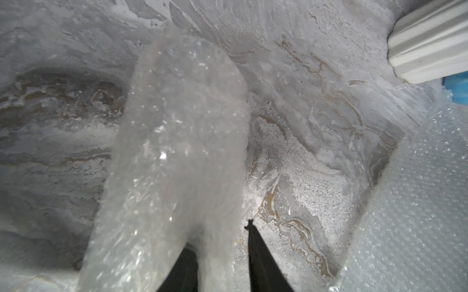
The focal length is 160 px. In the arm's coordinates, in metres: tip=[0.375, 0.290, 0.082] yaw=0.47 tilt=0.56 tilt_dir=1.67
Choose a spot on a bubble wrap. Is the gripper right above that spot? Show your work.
Bubble wrap: pixel (408, 253)
Going straight down, the gripper lands at: (212, 202)
Error right in the image ≈ 0.260 m
Error up in the image ≈ -0.076 m
Image right, in the arm's axes = (cos(yaw), sin(yaw)) = (cos(0.47), sin(0.47)) = (0.892, 0.453)
Image up, in the arm's axes = (-sin(yaw), cos(yaw)) = (-0.453, 0.892)
Move = error right × image right + error up × image up = 0.260 × (0.892, 0.453) + (-0.076) × (-0.453, 0.892) = (0.266, 0.050) m
New position = tip + move = (0.375, 0.290) + (0.266, 0.050) = (0.641, 0.340) m
Distance to move = √(0.266² + 0.050²) = 0.271 m
Lined up (within 0.02 m)? 0.271 ≥ 0.02, so no
